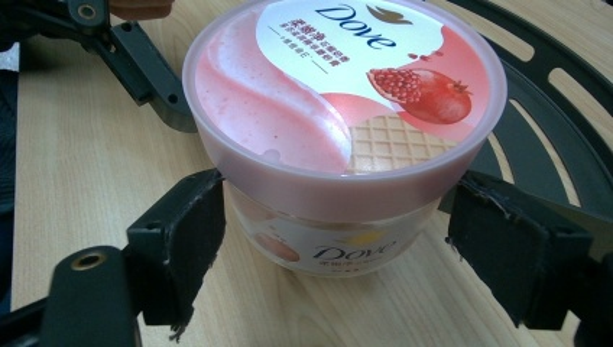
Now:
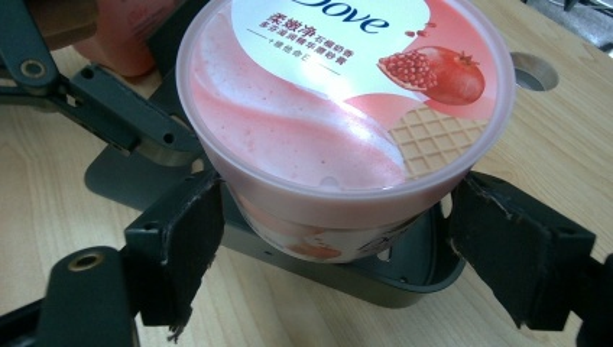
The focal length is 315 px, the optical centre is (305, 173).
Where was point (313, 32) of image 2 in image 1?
moved
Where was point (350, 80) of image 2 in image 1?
moved
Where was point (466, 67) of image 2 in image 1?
moved
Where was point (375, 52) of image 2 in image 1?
moved
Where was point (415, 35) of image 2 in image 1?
moved
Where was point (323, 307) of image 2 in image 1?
hidden
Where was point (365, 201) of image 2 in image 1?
moved
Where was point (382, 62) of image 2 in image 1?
moved
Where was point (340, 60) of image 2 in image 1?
moved
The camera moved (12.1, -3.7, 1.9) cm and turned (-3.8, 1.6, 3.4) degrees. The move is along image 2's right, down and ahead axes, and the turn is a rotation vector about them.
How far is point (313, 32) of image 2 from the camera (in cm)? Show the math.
In image 1: it moved, so can't triangulate
Estimated depth ~ 8.1 cm
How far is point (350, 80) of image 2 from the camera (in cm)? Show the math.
In image 1: it moved, so can't triangulate
Estimated depth ~ 7.4 cm
